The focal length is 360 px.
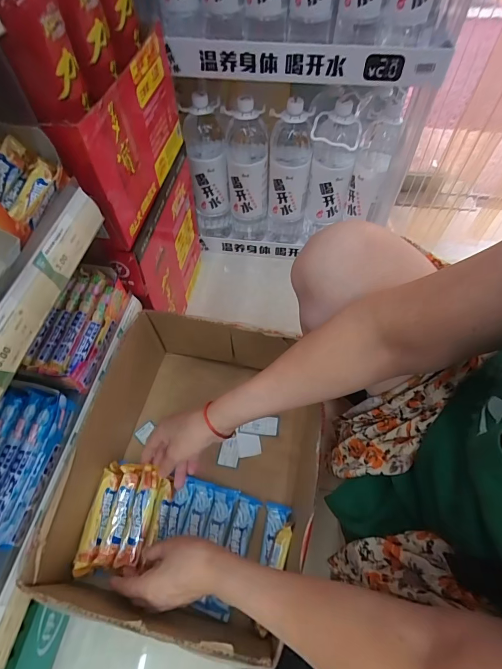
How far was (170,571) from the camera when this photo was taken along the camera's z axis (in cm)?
37.4

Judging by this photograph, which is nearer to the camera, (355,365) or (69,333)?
(355,365)

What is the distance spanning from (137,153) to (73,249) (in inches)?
7.60

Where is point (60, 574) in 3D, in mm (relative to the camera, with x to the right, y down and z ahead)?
(-232, 292, 440)

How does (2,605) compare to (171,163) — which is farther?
(171,163)

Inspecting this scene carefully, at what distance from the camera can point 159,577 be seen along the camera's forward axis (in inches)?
14.75

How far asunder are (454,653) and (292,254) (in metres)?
0.802

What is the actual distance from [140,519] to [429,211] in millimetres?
840

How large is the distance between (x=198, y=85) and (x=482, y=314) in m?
0.645

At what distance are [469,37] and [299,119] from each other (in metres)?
0.282

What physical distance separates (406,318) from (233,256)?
71.2 centimetres

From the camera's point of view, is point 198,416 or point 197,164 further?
point 197,164

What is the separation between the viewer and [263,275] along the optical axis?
91.0 centimetres

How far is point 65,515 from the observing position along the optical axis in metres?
0.463

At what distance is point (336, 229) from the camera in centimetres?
37.2

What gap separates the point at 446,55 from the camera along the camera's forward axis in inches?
21.75

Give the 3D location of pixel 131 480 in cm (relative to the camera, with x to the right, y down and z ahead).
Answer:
(-16.5, 20.3, 50.2)

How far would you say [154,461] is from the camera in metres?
0.502

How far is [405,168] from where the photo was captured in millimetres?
730

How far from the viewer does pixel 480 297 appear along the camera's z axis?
25.0 centimetres

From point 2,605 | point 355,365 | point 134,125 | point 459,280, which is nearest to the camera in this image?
point 459,280

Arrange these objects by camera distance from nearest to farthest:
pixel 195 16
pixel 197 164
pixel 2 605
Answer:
1. pixel 2 605
2. pixel 195 16
3. pixel 197 164

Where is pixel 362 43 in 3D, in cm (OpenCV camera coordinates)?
(17.0, -44.6, 55.4)
